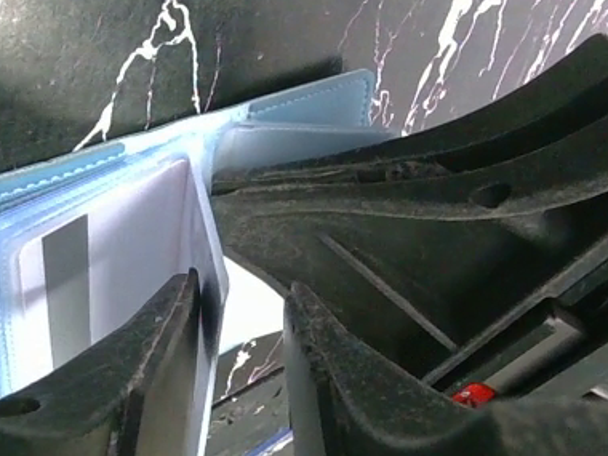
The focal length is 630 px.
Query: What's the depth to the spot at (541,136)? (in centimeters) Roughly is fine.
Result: 16 centimeters
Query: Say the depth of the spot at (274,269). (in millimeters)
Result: 180 millimeters
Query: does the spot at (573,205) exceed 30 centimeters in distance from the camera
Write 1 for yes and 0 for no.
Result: 0
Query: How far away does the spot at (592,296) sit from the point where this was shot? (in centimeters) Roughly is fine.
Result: 16 centimeters
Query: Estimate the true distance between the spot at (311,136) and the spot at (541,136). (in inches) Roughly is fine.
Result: 3 inches
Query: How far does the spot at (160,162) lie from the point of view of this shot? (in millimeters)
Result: 163 millimeters
